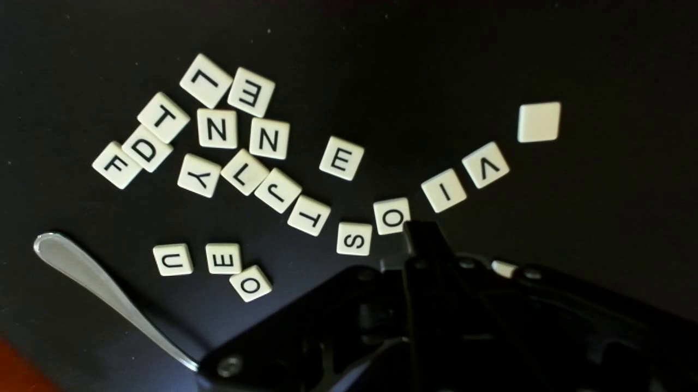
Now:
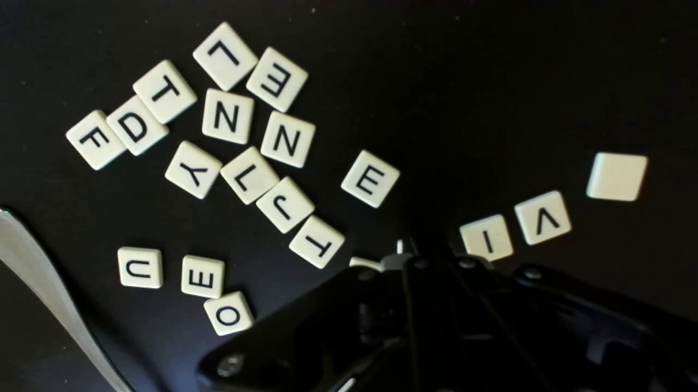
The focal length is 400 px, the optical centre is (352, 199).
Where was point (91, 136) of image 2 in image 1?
[113, 163]
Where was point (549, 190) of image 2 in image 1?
[487, 142]
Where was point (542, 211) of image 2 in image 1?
[483, 160]
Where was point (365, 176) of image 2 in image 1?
[337, 157]
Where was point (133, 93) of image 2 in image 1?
[138, 123]
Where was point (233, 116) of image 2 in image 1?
[222, 127]
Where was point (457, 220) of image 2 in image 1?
[418, 179]
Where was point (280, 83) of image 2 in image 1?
[254, 94]
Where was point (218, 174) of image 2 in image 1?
[219, 175]
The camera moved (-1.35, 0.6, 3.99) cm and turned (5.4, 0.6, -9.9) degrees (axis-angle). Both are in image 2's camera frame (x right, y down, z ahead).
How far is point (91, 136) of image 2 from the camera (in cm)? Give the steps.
In image 1: (113, 163)
Lens distortion: small
Corrected for the turn = (113, 163) rotated by (-5.4, -0.6, 9.9) degrees = (116, 160)
Parallax in x = 116 - 91 = 25 px
Pixels from centre = 116 - 352 = -236 px
Depth = (focal length * move right - pixels from centre * move ahead) / parallax = (400 * (-1.35) - (-236) * 3.99) / 25 = (-540 - (-941.64)) / 25 = 401.64 / 25 = 16.1 cm
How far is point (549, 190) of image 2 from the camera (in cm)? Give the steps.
In image 1: (487, 142)
Lens distortion: small
Corrected for the turn = (487, 142) rotated by (-5.4, -0.6, 9.9) degrees = (486, 203)
Parallax in x = 486 - 549 = -63 px
Pixels from centre = 486 - 352 = 134 px
Depth = (focal length * move right - pixels from centre * move ahead) / parallax = (400 * (-1.35) - 134 * 3.99) / (-63) = (-540 - 534.66) / (-63) = -1074.66 / (-63) = 17.1 cm
